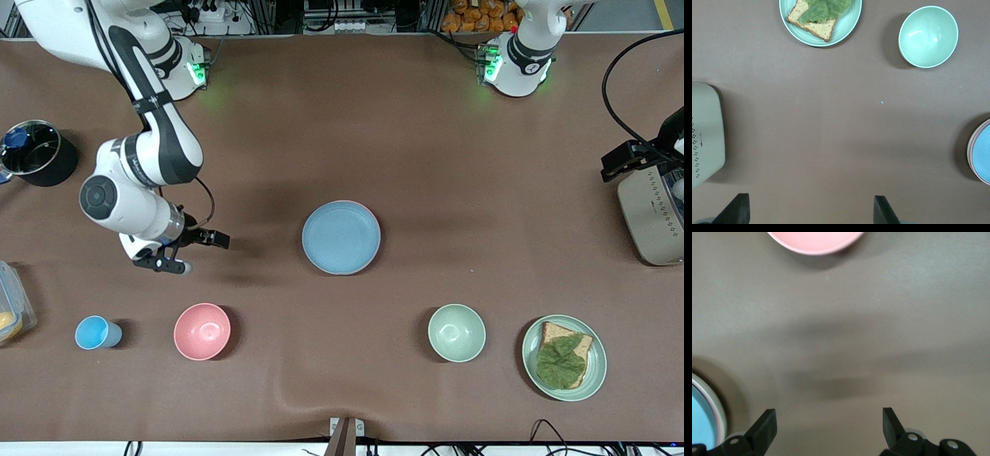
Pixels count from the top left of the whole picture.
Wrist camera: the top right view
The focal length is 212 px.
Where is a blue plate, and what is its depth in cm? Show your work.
Pixel: (987, 152)
Edges: (982, 123), (982, 180)
Size in the image = 180 - 123 = 57 px
Physical size ~ 15.2 cm
Depth = focal length * physical size / size in the image = 212 * 15.2 / 57 = 56.5 cm
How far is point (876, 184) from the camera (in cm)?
61.7
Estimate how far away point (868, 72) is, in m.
0.555
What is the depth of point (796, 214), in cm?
64.7
